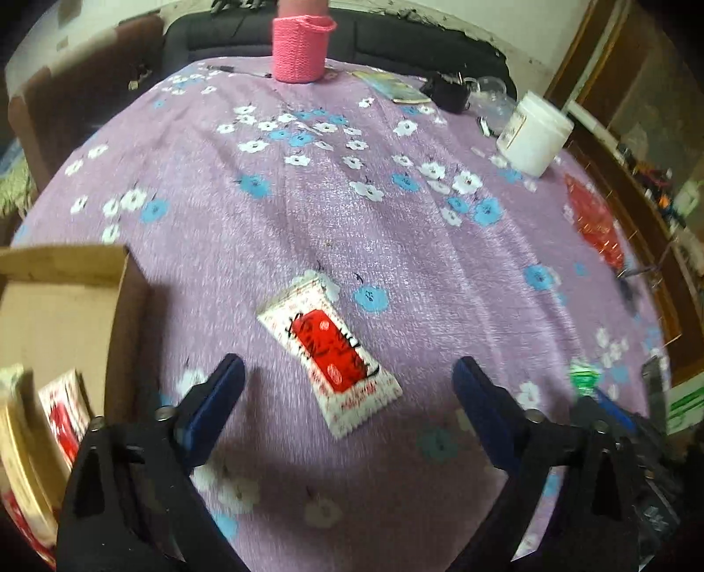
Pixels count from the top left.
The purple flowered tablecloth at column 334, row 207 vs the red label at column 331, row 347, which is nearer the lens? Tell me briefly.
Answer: The red label is the nearer one.
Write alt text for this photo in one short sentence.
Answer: A robot gripper reaches toward a small red and white packet on a flowered cloth.
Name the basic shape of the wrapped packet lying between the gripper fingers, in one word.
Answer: Rectangular
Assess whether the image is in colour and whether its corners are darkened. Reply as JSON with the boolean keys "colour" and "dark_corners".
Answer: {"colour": true, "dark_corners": true}
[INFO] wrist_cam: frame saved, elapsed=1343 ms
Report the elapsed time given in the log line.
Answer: 1343 ms
